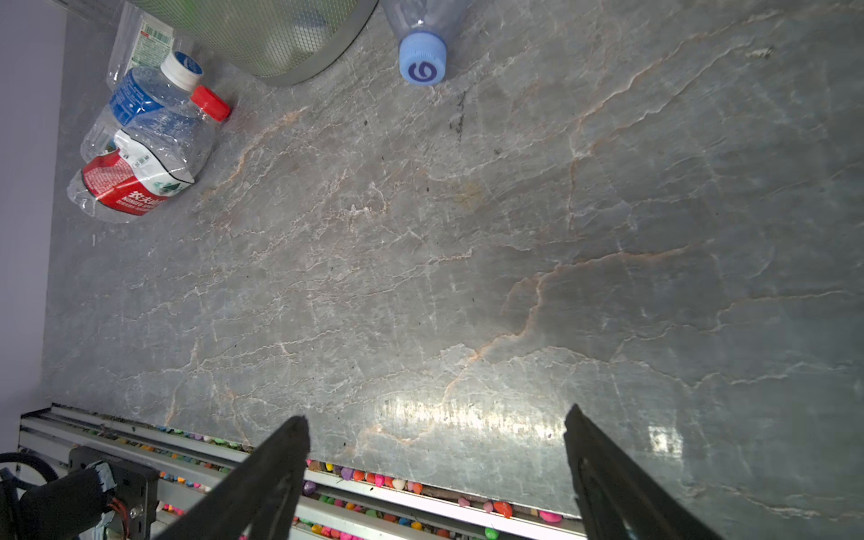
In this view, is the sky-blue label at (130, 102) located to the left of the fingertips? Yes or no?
yes
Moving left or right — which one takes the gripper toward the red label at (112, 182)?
left
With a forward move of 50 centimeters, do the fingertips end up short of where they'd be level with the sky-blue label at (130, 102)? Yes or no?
no
